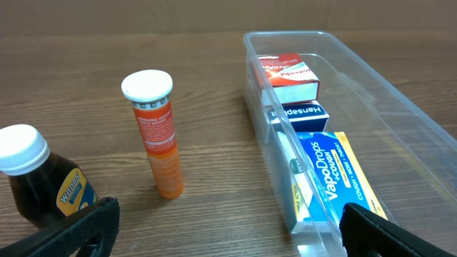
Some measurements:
> If the image were mistakenly rotated 180 degrees, which side of centre would the white cap at pixel (24, 149) land on, right or left? Format: JSON
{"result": "right"}
> For a grab at the centre of this view, which way would the grab be too far relative to the container at pixel (403, 147), left or right? Format: JSON
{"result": "left"}
